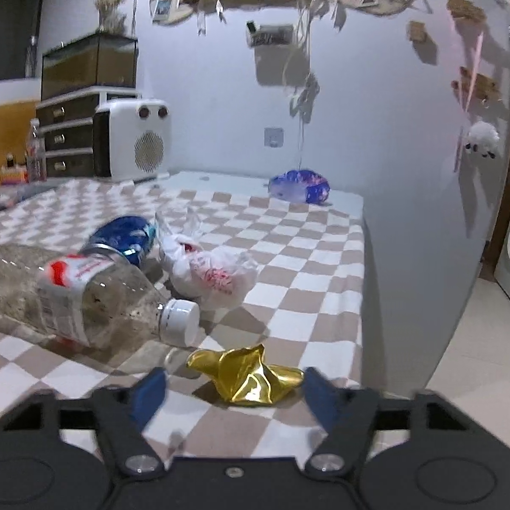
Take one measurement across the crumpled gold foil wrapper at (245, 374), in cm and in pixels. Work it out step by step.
True span ≈ 3.7 cm
Endpoints: (245, 347), (245, 406)
Span in pixels = 406 - 347 = 59 px
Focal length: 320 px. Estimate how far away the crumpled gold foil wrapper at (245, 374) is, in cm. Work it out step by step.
Depth = focal length × true span / span in pixels = 320 × 3.7 / 59 = 20.1 cm
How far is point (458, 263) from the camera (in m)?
0.76
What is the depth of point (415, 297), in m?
0.86
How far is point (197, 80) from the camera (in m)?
0.80
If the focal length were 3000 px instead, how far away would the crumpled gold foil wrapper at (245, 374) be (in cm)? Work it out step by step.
Depth = focal length × true span / span in pixels = 3000 × 3.7 / 59 = 188.1 cm
